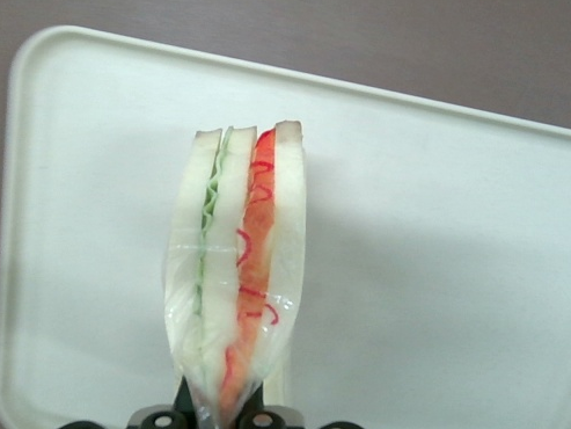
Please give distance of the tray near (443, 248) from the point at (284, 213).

15.6 centimeters

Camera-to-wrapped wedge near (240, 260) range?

13.9 centimeters

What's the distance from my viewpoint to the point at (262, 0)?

24.7 centimeters

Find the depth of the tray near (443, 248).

27.0 centimeters

